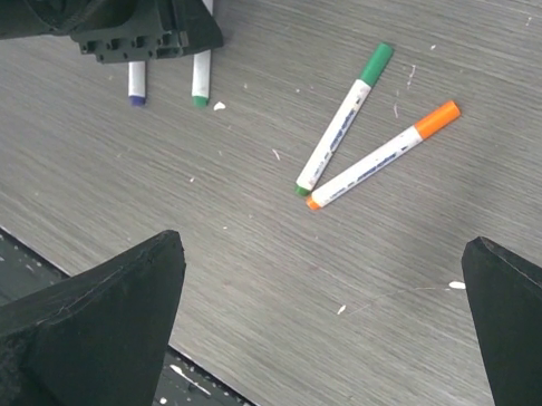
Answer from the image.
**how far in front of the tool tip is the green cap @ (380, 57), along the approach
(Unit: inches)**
8.1 inches from the fingertips.

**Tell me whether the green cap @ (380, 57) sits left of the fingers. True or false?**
false

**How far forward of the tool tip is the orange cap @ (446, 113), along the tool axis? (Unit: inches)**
Around 6.3 inches forward.

